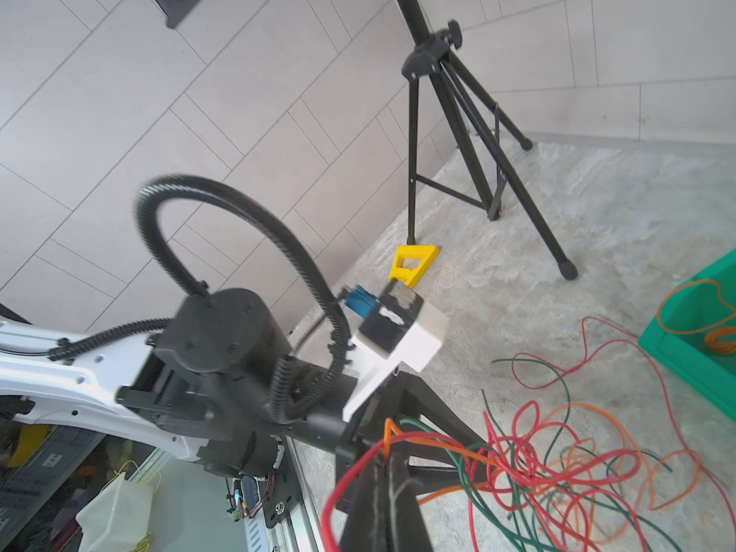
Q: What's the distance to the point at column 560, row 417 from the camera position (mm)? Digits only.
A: 338
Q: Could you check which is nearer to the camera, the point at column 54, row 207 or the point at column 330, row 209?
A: point at column 54, row 207
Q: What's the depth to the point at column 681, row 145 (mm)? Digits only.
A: 428
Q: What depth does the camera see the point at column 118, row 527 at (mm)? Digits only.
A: 607
